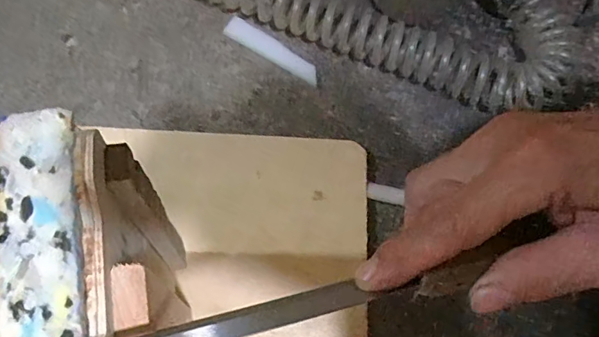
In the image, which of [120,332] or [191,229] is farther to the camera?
[191,229]

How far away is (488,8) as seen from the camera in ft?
2.059

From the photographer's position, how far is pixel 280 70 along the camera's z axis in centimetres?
58.2

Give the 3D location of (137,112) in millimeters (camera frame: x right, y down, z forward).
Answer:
(-193, -66, 562)

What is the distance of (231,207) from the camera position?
1.658 ft

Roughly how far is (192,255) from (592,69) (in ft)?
1.746

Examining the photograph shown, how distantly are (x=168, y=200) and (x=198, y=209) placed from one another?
33mm

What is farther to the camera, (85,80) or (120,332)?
(85,80)

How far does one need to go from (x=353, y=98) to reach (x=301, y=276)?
8.91 inches

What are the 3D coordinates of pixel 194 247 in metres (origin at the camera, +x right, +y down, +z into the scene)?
(-0.110, 0.083, 0.500)

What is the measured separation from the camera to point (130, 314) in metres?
0.208

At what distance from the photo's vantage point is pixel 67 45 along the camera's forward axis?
23.06 inches

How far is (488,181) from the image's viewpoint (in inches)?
7.33

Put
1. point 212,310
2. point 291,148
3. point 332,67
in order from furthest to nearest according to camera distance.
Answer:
point 332,67, point 291,148, point 212,310

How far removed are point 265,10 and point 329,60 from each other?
0.099m

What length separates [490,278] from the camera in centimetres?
20.1

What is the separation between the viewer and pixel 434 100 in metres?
0.576

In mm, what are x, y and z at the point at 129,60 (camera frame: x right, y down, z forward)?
(-211, -134, 584)

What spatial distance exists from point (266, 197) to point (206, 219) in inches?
2.66

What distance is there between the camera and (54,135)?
20.5cm

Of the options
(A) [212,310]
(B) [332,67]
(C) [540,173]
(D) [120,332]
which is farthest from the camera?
(B) [332,67]

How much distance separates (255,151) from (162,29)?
214 millimetres

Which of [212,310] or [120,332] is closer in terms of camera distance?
[120,332]
